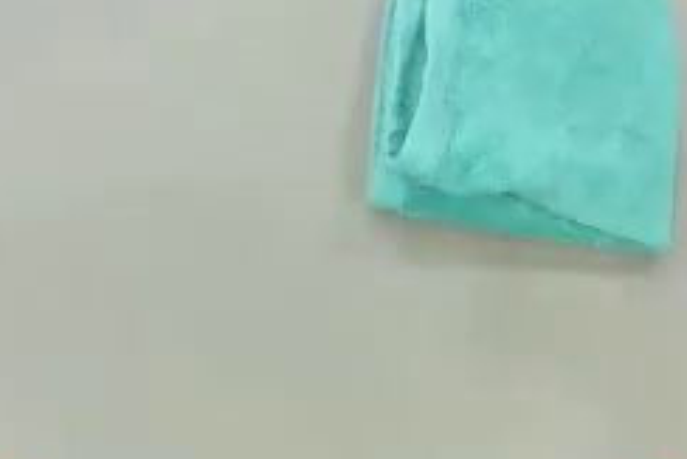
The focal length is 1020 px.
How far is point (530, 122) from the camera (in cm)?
55.9
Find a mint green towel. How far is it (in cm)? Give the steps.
Pixel: (525, 105)
Edges: (377, 73), (676, 112)
Size in the image = √((676 − 377)² + (112 − 73)²) = 302 px
True size ≈ 17.9 cm
Distance from the camera = focal length × true size ÷ size in the image = 1020 × 17.9 ÷ 302 = 60.5 cm
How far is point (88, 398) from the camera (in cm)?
55.5
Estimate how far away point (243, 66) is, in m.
0.616
